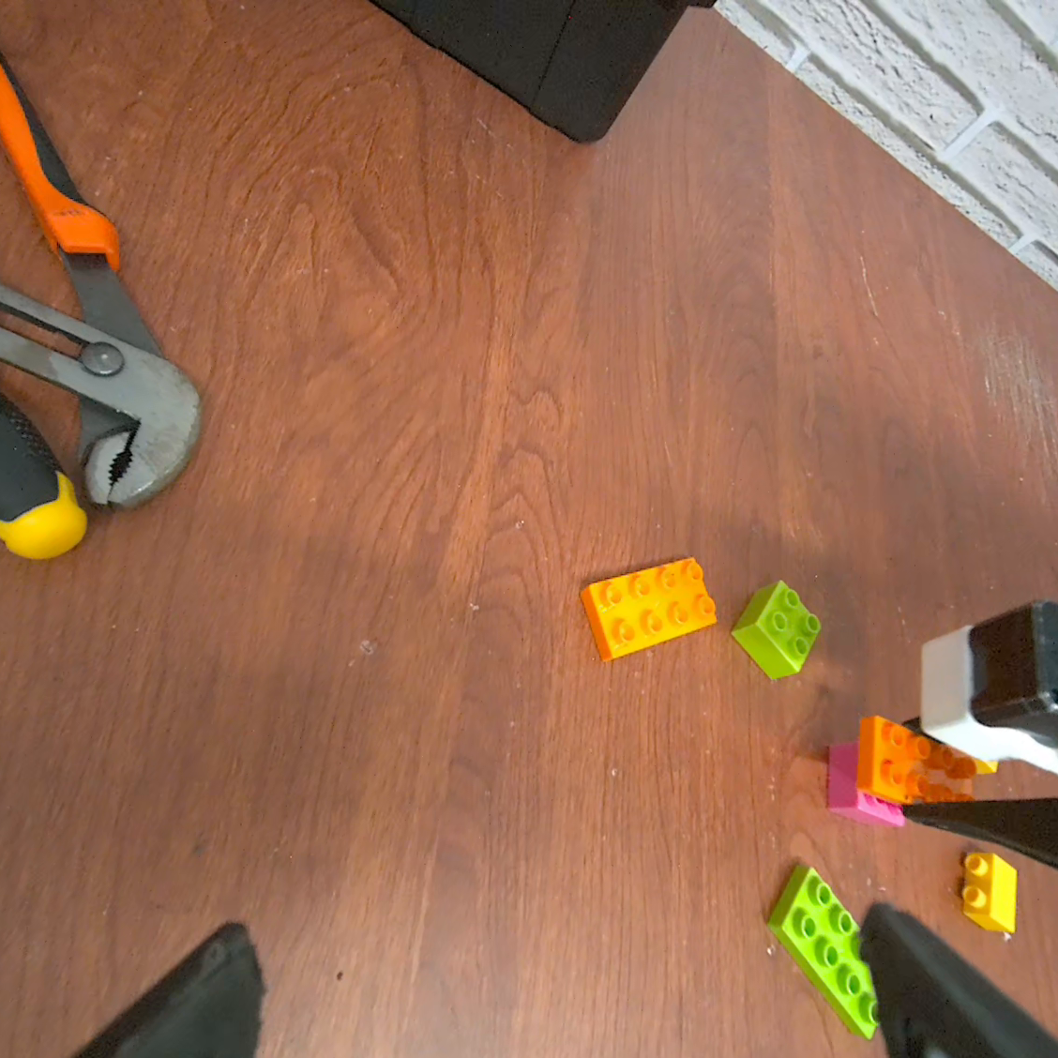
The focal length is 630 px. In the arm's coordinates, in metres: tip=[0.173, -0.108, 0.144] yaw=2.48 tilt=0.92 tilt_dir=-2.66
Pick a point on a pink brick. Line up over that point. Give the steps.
Pink brick: pixel (842, 785)
Where the gripper would land: (370, 874)
Offset right in the image ≈ 0.224 m
Offset up in the image ≈ 0.030 m
Image right, in the arm's axes = (cos(yaw), sin(yaw)) = (cos(2.48), sin(2.48)) = (-0.789, 0.614)
Image up, in the arm's axes = (-sin(yaw), cos(yaw)) = (-0.614, -0.789)
Move = offset right × image right + offset up × image up = 0.224 × (-0.789, 0.614) + 0.030 × (-0.614, -0.789) = (-0.195, 0.114) m
Goal = tip + move = (0.173, -0.108) + (-0.195, 0.114) = (-0.022, 0.006) m
Distance to move = √((-0.195)² + 0.114²) = 0.226 m
Already lined up (within 0.02 m)? 0.226 ≥ 0.02, so no
